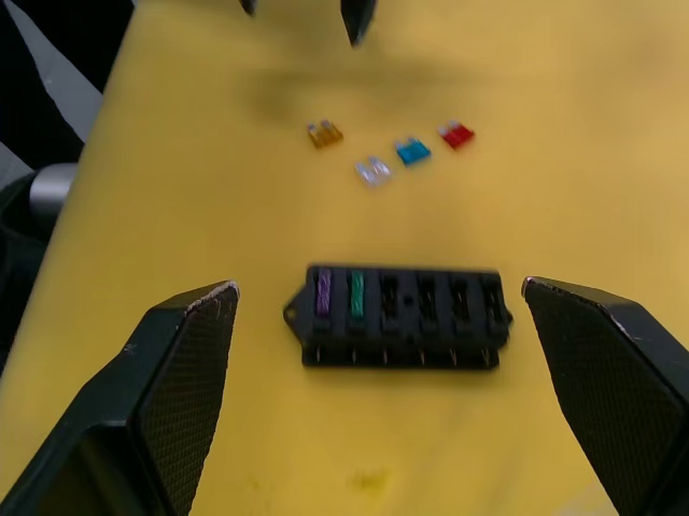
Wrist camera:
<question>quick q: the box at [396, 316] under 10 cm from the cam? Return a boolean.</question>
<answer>false</answer>
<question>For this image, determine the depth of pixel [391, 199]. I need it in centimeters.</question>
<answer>Its depth is about 24.1 cm.</answer>
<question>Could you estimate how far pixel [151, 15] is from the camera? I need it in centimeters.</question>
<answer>I'd say 29.6 cm.</answer>
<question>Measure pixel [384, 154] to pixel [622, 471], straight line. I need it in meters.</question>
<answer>Roughly 0.212 m in a straight line.</answer>
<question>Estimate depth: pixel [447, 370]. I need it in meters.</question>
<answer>The depth is 0.197 m.</answer>
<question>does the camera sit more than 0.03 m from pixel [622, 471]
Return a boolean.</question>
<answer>true</answer>
